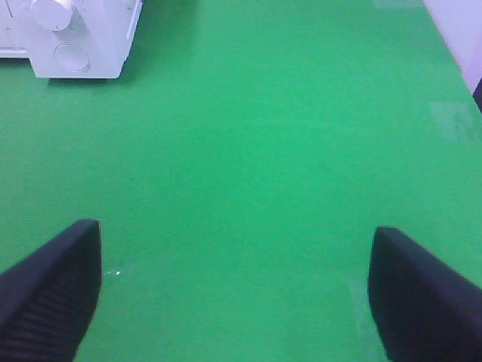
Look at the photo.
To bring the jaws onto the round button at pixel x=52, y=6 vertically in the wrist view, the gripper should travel 2.7 centimeters up.
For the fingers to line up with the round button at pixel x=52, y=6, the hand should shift 16.5 centimeters to the left.
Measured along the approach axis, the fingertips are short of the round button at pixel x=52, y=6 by 34.6 centimeters.
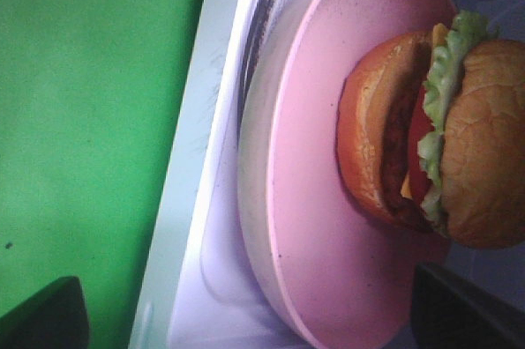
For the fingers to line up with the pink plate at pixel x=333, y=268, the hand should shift 5.3 centimeters to the right.
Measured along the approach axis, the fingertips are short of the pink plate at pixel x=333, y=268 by 11.2 centimeters.
